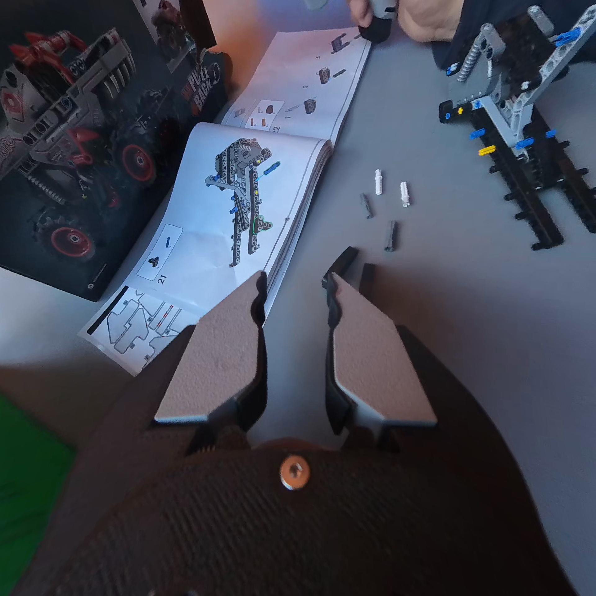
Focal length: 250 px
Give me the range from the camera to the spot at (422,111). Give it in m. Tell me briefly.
Looking through the camera, the spot at (422,111) is about 0.236m away.
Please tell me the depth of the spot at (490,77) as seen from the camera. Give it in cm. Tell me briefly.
The spot at (490,77) appears at a camera distance of 17.9cm.
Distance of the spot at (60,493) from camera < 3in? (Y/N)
N
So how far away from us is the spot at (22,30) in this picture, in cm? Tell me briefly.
The camera is separated from the spot at (22,30) by 13.7cm.
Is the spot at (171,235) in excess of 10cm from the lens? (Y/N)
Y
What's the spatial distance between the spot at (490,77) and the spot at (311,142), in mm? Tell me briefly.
Straight-line distance, the spot at (490,77) to the spot at (311,142): 133mm.
